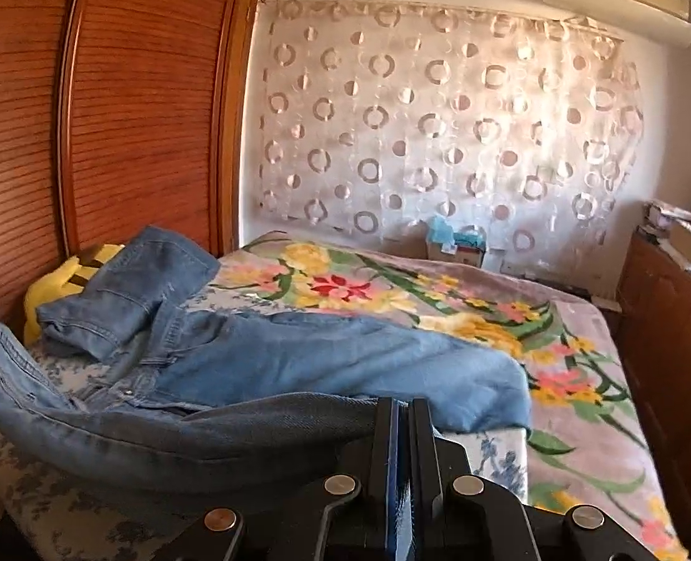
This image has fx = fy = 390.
The floral blanket located at <404, 292> closer than the wooden wardrobe located at <92, 105>?
a) Yes
b) No
Answer:
b
nearer the camera? the spot at <626, 333> or the spot at <534, 200>
a) the spot at <626, 333>
b) the spot at <534, 200>
Answer:
a
Kindly provide the distance between the wooden wardrobe located at <92, 105> and the floral blanket located at <404, 292>.
a) 17.2 feet
b) 1.8 feet
c) 3.8 feet
d) 8.1 feet
Answer:
c
What's the depth to the spot at <348, 100>?
a) 5.2 feet
b) 7.3 feet
Answer:
b
